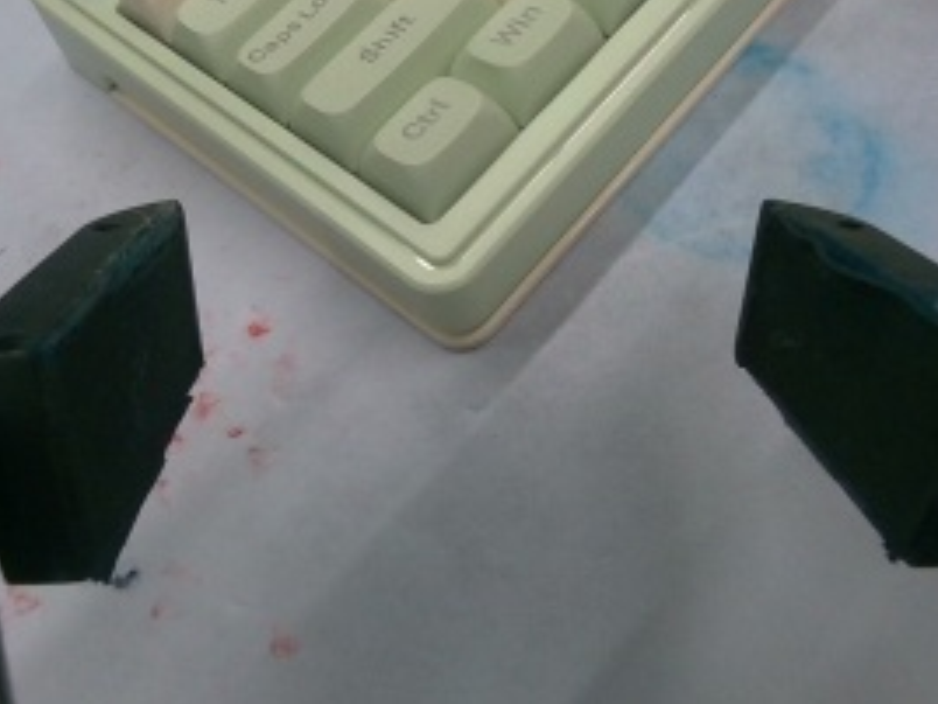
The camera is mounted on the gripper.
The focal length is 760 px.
> Give your best guess for how wide the Ctrl key at pixel (439,145) is. Tell me briefly.
In reality, the Ctrl key at pixel (439,145) is 0.9 in wide.
> What's the camera's distance to the Ctrl key at pixel (439,145)? Tell me briefly.
Along the camera's viewing axis, the Ctrl key at pixel (439,145) is 4.8 in out.
